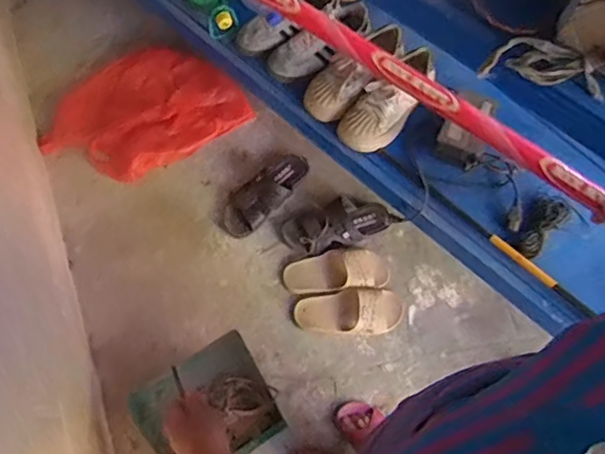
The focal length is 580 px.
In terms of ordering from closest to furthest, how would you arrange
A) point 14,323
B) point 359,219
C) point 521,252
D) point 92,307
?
point 14,323, point 521,252, point 92,307, point 359,219

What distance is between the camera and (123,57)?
1.500 metres

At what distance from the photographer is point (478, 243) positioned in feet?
3.640

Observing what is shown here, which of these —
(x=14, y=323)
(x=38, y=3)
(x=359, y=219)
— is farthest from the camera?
(x=38, y=3)

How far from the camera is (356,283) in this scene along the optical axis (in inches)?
52.75

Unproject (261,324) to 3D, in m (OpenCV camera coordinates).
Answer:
(-0.097, 0.223, 1.343)

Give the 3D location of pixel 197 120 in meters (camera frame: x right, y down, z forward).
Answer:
(-0.274, -0.275, 1.456)

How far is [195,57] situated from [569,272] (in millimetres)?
1005

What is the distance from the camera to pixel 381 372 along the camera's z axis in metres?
1.340

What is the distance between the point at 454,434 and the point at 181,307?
3.567 ft

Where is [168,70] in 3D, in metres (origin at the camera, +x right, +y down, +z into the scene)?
(-0.363, -0.422, 1.503)

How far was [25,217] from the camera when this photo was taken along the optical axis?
1074 millimetres

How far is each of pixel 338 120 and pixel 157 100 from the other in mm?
592

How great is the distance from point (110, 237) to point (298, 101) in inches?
22.44

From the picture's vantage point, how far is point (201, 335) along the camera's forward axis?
4.302 feet

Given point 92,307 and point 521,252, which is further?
point 92,307

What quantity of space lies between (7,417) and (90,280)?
640 millimetres

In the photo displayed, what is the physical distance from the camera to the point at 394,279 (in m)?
1.442

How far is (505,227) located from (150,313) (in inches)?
30.59

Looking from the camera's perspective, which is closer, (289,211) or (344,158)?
(344,158)

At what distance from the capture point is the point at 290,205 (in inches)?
55.53

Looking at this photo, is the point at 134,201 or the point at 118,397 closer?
the point at 118,397

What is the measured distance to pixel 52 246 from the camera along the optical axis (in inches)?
48.89
